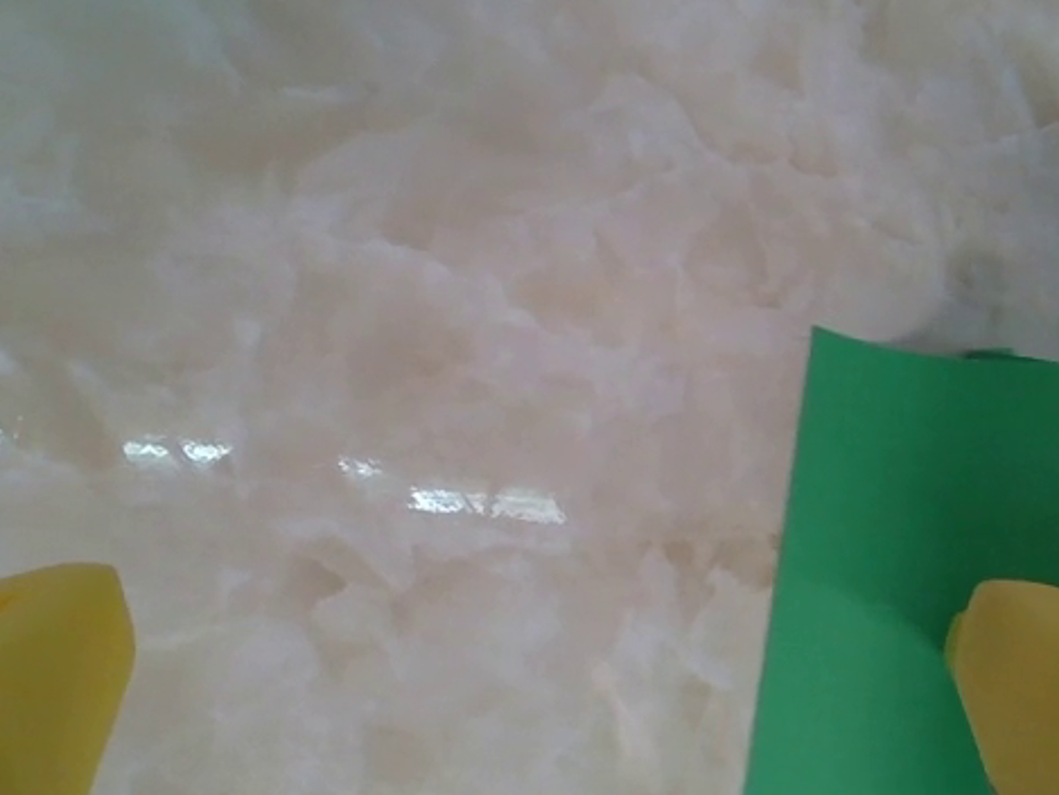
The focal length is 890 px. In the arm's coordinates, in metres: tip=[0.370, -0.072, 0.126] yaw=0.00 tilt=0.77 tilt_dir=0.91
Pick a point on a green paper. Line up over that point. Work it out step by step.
Green paper: pixel (949, 475)
Where the gripper would land: (278, 508)
Error right in the picture ≈ 0.212 m
Error up in the picture ≈ 0.001 m
Picture right, in the arm's axes = (cos(yaw), sin(yaw)) = (cos(0.00), sin(0.00)) = (1.000, 0.000)
Picture up, in the arm's axes = (-sin(yaw), cos(yaw)) = (0.000, 1.000)
Move = error right * picture right + error up * picture up = 0.212 * (1.000, 0.000) + 0.001 * (0.000, 1.000) = (0.212, 0.001) m
Goal = tip + move = (0.370, -0.072) + (0.212, 0.001) = (0.582, -0.071) m
Distance to move = sqrt(0.212^2 + 0.001^2) = 0.212 m
Lined up already (within 0.02 m)? 0.212 >= 0.02, so no
